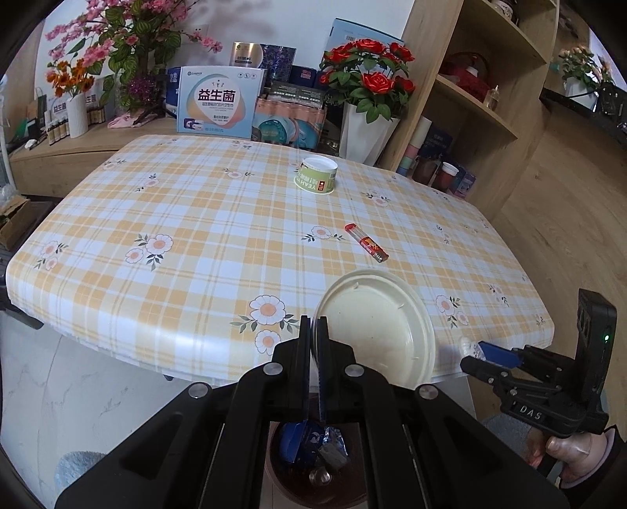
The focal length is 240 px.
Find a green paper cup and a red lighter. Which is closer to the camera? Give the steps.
Green paper cup: at (316, 180), depth ≈ 44.5 cm
Red lighter: at (366, 247), depth ≈ 37.1 cm
Depths: 37.1 < 44.5
Answer: red lighter
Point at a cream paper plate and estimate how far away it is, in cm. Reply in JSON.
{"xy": [380, 329], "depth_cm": 14.7}
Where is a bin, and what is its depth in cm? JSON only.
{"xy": [314, 454], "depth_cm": 45.5}
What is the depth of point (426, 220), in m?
0.520
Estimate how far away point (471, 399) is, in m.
0.708
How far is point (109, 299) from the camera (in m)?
0.201
